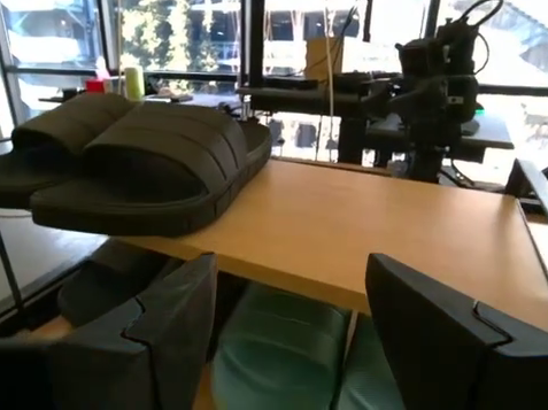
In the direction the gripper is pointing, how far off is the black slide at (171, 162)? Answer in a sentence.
Depth-wise, along the approach, the black slide at (171, 162) lies in front of the fingers by 5.3 inches.
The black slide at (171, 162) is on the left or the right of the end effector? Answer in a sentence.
To line up with the black slide at (171, 162), the gripper must shift left.
